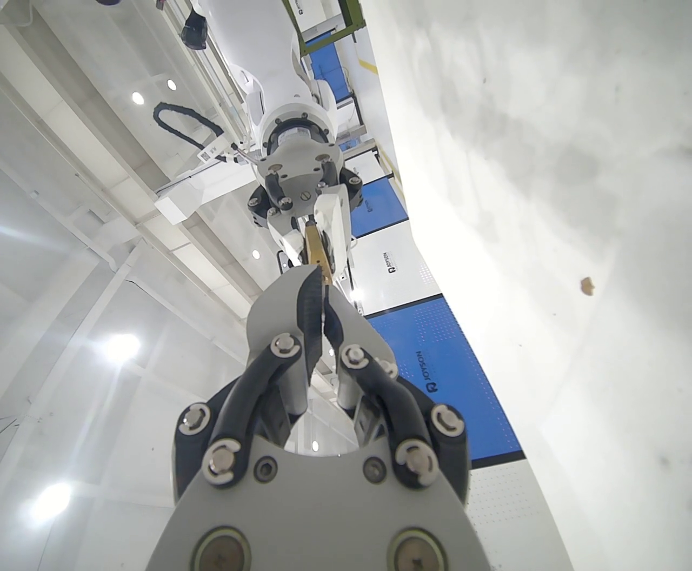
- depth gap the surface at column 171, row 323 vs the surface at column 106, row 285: 63.7 centimeters
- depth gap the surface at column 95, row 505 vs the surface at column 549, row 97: 207.9 centimeters
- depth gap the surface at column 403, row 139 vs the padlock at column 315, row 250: 36.0 centimeters
